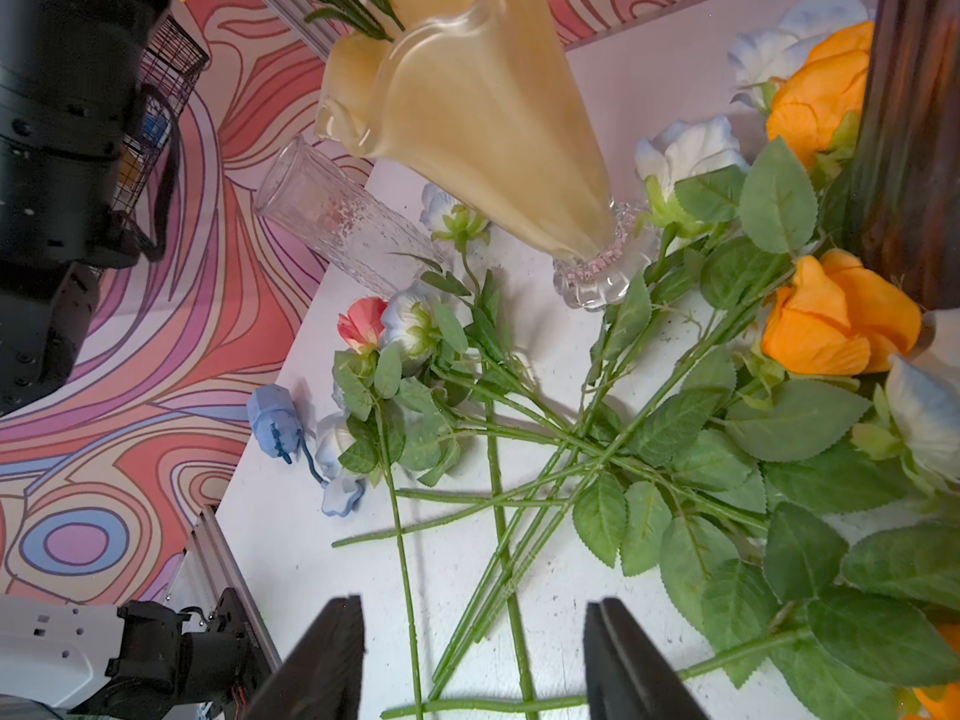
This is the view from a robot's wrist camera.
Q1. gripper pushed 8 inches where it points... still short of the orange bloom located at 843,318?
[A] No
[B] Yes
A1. [A]

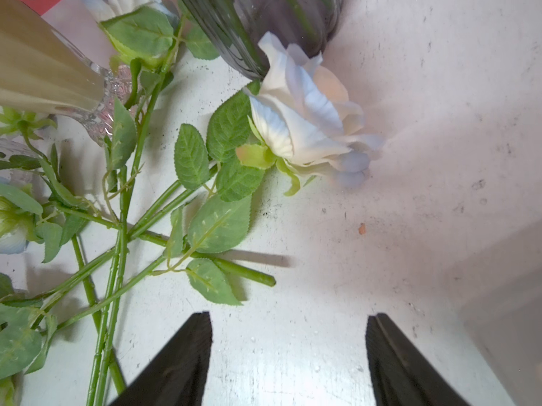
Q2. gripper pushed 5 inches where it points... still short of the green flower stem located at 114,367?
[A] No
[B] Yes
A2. [A]

